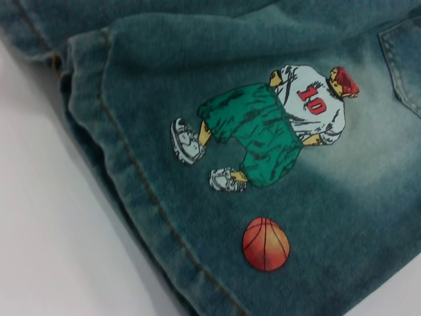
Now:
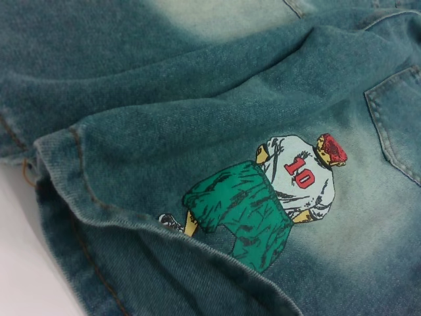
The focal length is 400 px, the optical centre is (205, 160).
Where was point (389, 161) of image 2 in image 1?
[400, 99]
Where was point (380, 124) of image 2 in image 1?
[393, 64]
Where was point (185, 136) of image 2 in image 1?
[203, 51]
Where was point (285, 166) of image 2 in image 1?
[298, 92]
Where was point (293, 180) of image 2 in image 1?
[305, 106]
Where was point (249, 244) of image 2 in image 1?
[259, 158]
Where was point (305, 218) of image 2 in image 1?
[315, 141]
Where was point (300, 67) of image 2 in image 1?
out of view
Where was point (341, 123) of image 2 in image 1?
[355, 59]
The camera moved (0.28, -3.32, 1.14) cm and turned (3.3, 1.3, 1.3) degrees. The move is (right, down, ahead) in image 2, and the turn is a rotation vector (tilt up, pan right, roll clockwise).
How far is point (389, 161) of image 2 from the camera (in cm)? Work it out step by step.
Match in image 1: (400, 99)
Lens distortion: small
With the camera's turn undone = (400, 99) rotated by (-3.3, -1.3, -1.3) degrees = (386, 119)
Shift in y = 119 − 161 = -42 px
Pixels from centre = 119 − 160 = -41 px
Depth = (focal length × move down − pixels from centre × move ahead) ÷ shift = (400 × (-3.32) − (-41) × 1.14) ÷ (-42) = (-1328 − (-46.74)) ÷ (-42) = -1281.26 ÷ (-42) = 30.5 cm
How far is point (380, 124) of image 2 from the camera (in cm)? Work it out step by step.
Match in image 1: (393, 64)
Lens distortion: small
With the camera's turn undone = (393, 64) rotated by (-3.3, -1.3, -1.3) degrees = (378, 85)
Shift in y = 85 − 124 = -39 px
Pixels from centre = 85 − 160 = -75 px
Depth = (focal length × move down − pixels from centre × move ahead) ÷ shift = (400 × (-3.32) − (-75) × 1.14) ÷ (-39) = (-1328 − (-85.5)) ÷ (-39) = -1242.5 ÷ (-39) = 31.9 cm
